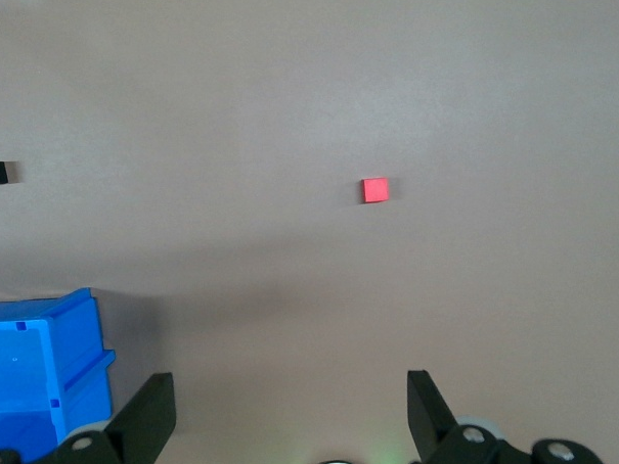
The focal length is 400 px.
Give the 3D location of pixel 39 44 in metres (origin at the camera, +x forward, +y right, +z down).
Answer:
(0.625, -0.423, -0.295)

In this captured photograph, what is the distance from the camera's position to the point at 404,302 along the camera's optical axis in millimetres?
670

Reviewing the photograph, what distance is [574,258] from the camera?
2.121 feet

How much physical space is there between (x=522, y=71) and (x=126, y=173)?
0.650m

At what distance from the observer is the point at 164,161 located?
0.648 m

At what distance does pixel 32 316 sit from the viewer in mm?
558

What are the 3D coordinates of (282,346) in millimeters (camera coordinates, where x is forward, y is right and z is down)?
(691, -46, 201)

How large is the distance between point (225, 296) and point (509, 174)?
51.1 cm

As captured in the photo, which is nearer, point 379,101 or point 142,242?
point 379,101

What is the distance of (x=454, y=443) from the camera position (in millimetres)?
100

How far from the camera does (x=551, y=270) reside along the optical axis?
65.2 cm

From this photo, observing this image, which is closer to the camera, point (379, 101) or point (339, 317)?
point (379, 101)

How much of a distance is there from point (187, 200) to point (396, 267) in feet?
1.193

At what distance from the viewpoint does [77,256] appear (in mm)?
679

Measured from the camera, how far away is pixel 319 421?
2.337ft

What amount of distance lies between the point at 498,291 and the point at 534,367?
0.157 m

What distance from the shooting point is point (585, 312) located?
66.0cm

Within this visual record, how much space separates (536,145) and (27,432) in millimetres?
966

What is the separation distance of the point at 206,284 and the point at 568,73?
67.3cm

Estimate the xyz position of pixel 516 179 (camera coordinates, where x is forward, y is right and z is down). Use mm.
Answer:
(630, 334, -85)

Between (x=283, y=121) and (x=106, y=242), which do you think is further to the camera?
(x=106, y=242)
